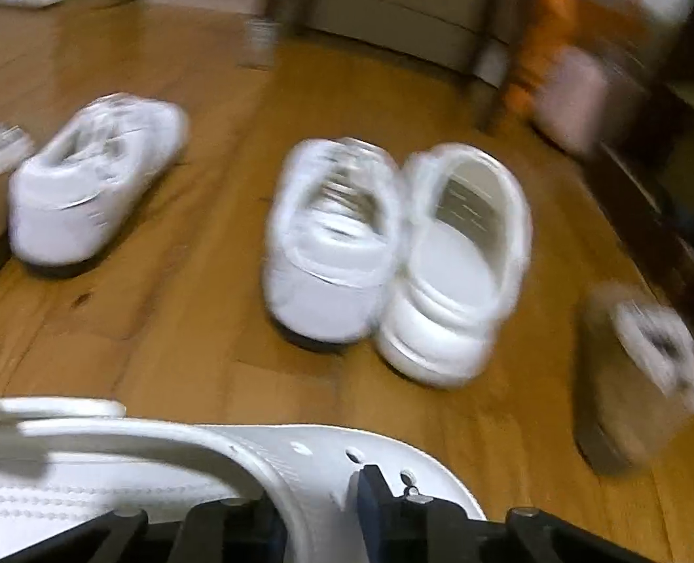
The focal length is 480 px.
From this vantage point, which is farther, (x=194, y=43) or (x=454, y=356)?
(x=194, y=43)

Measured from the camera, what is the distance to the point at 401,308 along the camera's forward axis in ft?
1.14

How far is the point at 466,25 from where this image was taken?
1.07 metres

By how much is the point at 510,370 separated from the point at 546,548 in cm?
33.0

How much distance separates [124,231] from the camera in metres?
0.39

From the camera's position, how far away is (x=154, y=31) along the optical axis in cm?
87.3

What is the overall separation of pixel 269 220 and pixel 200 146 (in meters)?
0.15

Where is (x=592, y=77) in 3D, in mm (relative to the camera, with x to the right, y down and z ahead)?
(471, -411, 829)

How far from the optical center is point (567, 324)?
462mm

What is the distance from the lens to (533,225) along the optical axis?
0.61 metres

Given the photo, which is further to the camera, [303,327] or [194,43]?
[194,43]

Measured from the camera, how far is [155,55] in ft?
2.45

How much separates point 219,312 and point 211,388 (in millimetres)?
66

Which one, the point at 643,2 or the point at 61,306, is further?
the point at 643,2

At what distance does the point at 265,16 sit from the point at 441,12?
20.35 inches

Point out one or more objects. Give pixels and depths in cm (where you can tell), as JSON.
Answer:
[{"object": "white clog", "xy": [190, 475]}, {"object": "white sneaker", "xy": [327, 246], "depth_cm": 33.0}]

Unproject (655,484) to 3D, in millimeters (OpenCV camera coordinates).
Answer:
(263, 158, 337)

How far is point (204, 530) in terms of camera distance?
78mm
